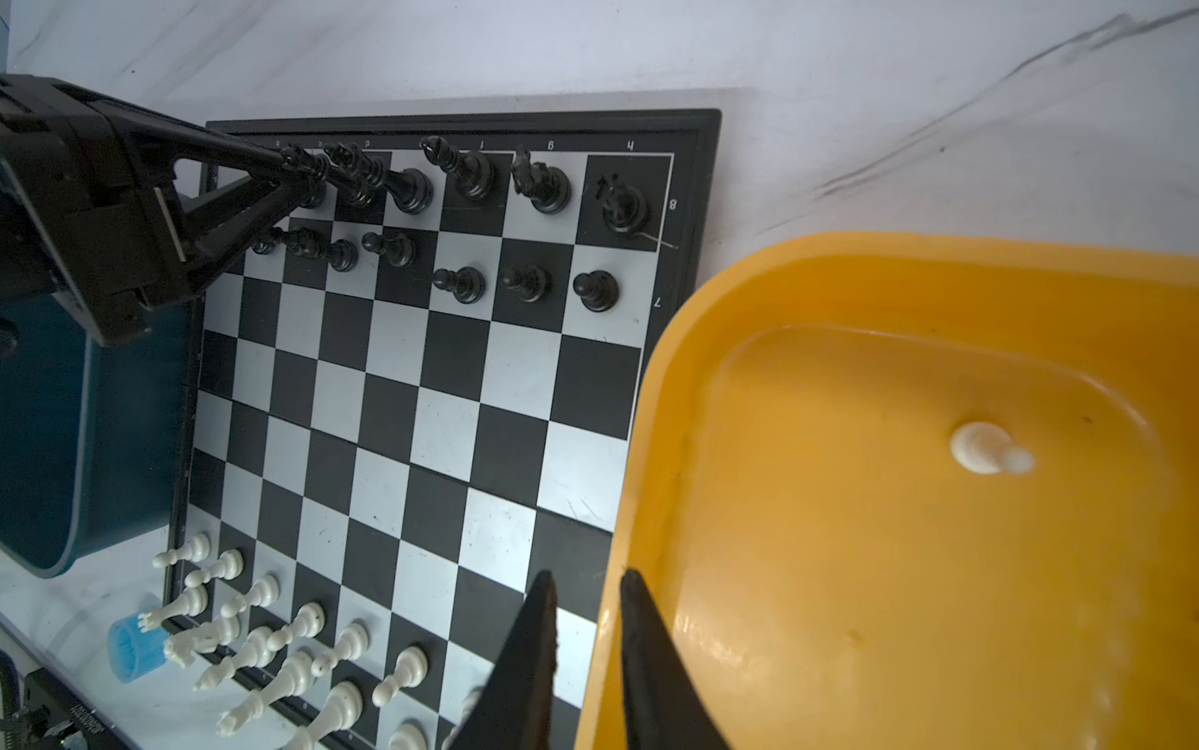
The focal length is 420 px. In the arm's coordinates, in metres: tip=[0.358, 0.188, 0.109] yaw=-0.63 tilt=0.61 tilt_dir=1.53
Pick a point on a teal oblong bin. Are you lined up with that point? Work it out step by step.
Teal oblong bin: at (93, 404)
Where the gripper would land if it went straight down: (616, 542)
Error right in the picture ≈ -0.305 m
Error up in the picture ≈ 0.029 m
Picture right, in the arm's axes = (cos(yaw), sin(yaw)) = (cos(-0.63), sin(-0.63)) = (0.808, -0.589)
Picture up, in the arm's axes = (-sin(yaw), cos(yaw)) = (0.589, 0.808)
Move = error right × picture right + error up × picture up = -0.305 × (0.808, -0.589) + 0.029 × (0.589, 0.808) = (-0.229, 0.203) m
New position = tip + move = (0.358, 0.188) + (-0.229, 0.203) = (0.129, 0.391) m
Length of the move = √((-0.229)² + 0.203²) = 0.306 m
Lined up (within 0.02 m)? 0.306 ≥ 0.02, so no
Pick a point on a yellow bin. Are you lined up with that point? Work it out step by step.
Yellow bin: at (897, 600)
Where the gripper would land if it went straight down: (616, 542)
Error right in the picture ≈ 0.087 m
Error up in the picture ≈ -0.031 m
Picture right, in the arm's axes = (cos(yaw), sin(yaw)) = (cos(-0.63), sin(-0.63)) = (0.808, -0.589)
Picture up, in the arm's axes = (-sin(yaw), cos(yaw)) = (0.589, 0.808)
Move = error right × picture right + error up × picture up = 0.087 × (0.808, -0.589) + (-0.031) × (0.589, 0.808) = (0.052, -0.076) m
New position = tip + move = (0.358, 0.188) + (0.052, -0.076) = (0.410, 0.112) m
Length of the move = √(0.052² + (-0.076)²) = 0.092 m
Lined up (within 0.02 m)? 0.092 ≥ 0.02, so no
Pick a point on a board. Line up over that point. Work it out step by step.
Board: at (406, 444)
Where the gripper would land if it went straight down: (616, 542)
Error right in the picture ≈ -0.121 m
Error up in the picture ≈ 0.012 m
Picture right, in the arm's axes = (cos(yaw), sin(yaw)) = (cos(-0.63), sin(-0.63)) = (0.808, -0.589)
Picture up, in the arm's axes = (-sin(yaw), cos(yaw)) = (0.589, 0.808)
Move = error right × picture right + error up × picture up = -0.121 × (0.808, -0.589) + 0.012 × (0.589, 0.808) = (-0.091, 0.081) m
New position = tip + move = (0.358, 0.188) + (-0.091, 0.081) = (0.267, 0.269) m
Length of the move = √((-0.091)² + 0.081²) = 0.122 m
Lined up before moving (within 0.02 m)? 0.122 ≥ 0.02, so no
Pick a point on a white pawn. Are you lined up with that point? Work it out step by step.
White pawn: at (409, 673)
Where the gripper would land if it went straight down: (616, 542)
Error right in the picture ≈ -0.112 m
Error up in the picture ≈ -0.087 m
Picture right, in the arm's axes = (cos(yaw), sin(yaw)) = (cos(-0.63), sin(-0.63)) = (0.808, -0.589)
Picture up, in the arm's axes = (-sin(yaw), cos(yaw)) = (0.589, 0.808)
Move = error right × picture right + error up × picture up = -0.112 × (0.808, -0.589) + (-0.087) × (0.589, 0.808) = (-0.142, -0.004) m
New position = tip + move = (0.358, 0.188) + (-0.142, -0.004) = (0.216, 0.184) m
Length of the move = √((-0.142)² + (-0.004)²) = 0.142 m
Lined up (within 0.02 m)? 0.142 ≥ 0.02, so no
